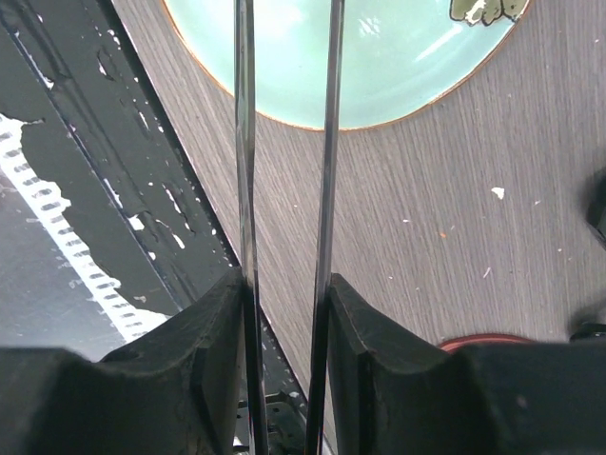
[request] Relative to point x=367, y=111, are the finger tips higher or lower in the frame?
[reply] In the frame, the finger tips appear lower than point x=367, y=111.
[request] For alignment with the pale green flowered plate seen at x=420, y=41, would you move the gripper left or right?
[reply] Right, judging by the image.
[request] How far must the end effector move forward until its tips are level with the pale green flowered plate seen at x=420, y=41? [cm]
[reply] Around 14.0 cm to go.
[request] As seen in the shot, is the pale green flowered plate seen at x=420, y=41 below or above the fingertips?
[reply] In the shot, the pale green flowered plate seen at x=420, y=41 is above the fingertips.
